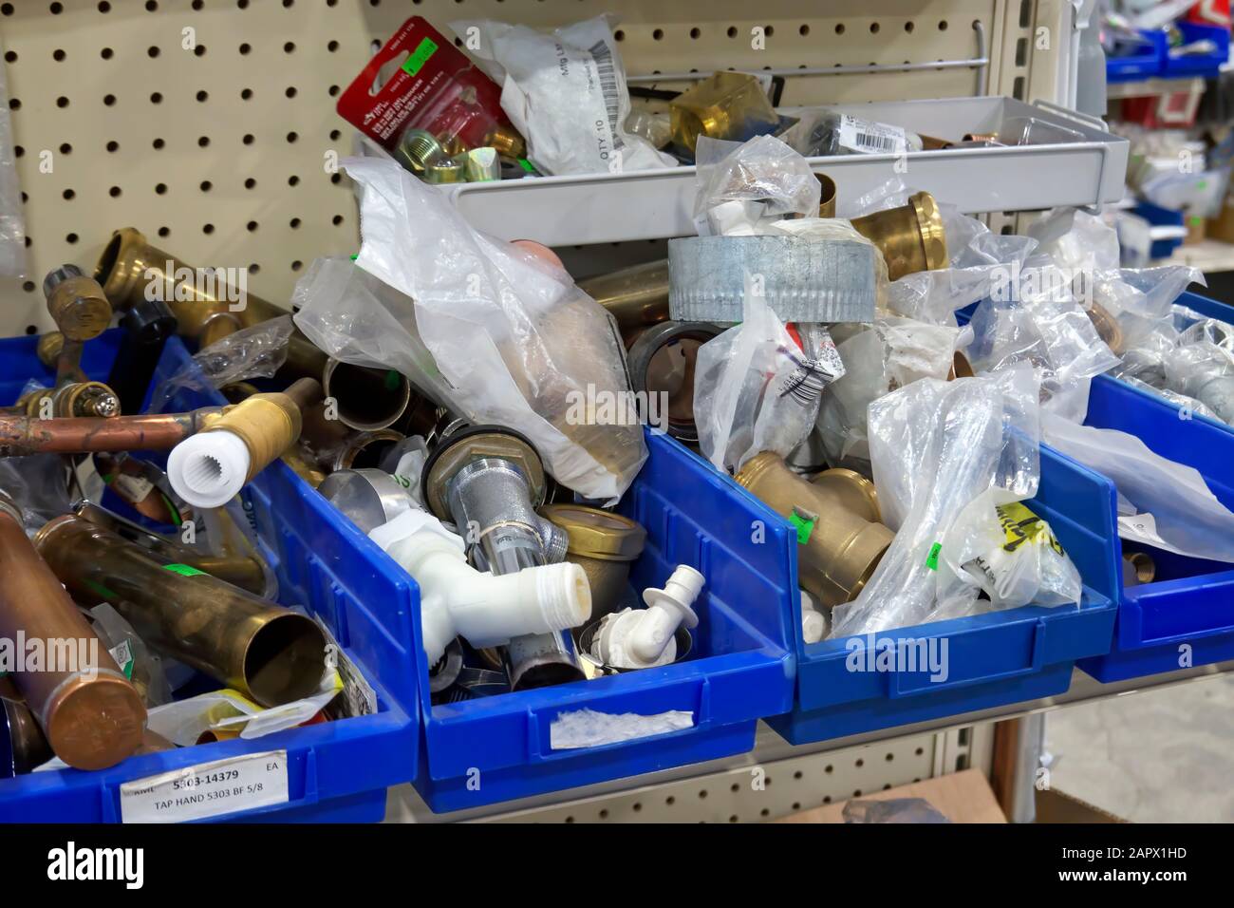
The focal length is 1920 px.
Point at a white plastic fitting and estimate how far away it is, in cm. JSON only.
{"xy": [480, 590], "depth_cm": 100.2}
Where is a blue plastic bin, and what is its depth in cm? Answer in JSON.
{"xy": [692, 685], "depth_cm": 99.2}
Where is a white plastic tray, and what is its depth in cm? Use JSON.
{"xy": [850, 177], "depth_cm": 127.1}
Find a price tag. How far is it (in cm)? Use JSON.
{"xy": [208, 789], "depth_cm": 91.7}
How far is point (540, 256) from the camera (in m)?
1.20
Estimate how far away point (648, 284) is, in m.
1.27
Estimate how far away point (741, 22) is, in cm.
144.1
